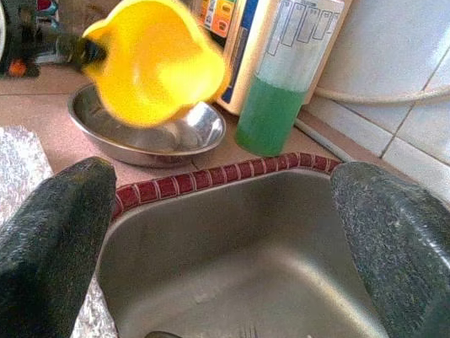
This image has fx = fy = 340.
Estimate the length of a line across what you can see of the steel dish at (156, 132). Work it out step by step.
Real size ~ 13.8 cm
Endpoints: (71, 118), (220, 143)
Size in the image = sqrt((220 - 71)**2 + (143 - 118)**2) = 151 px
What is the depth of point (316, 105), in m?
0.513
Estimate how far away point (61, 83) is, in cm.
43.6
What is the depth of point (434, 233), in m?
0.063
